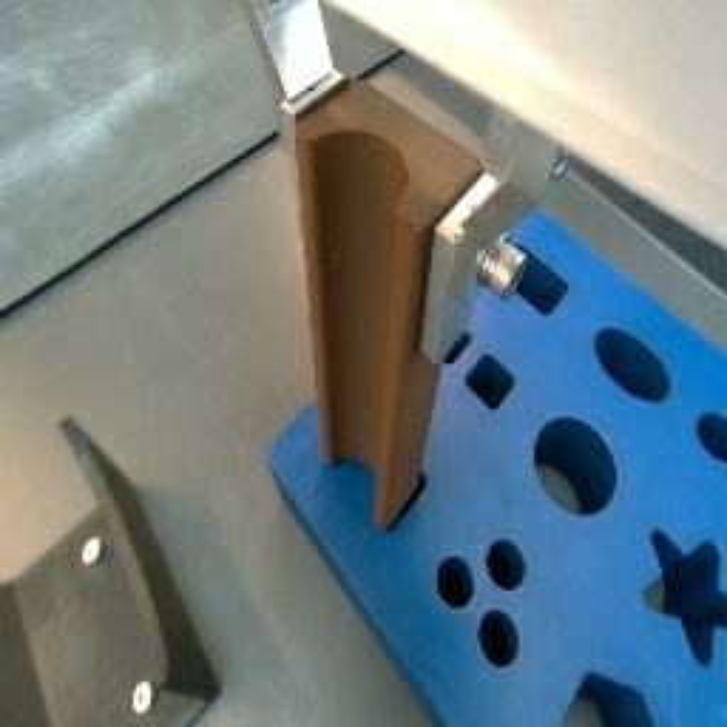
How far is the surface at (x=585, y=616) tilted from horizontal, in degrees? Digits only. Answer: 0
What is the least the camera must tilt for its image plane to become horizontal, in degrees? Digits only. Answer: 32
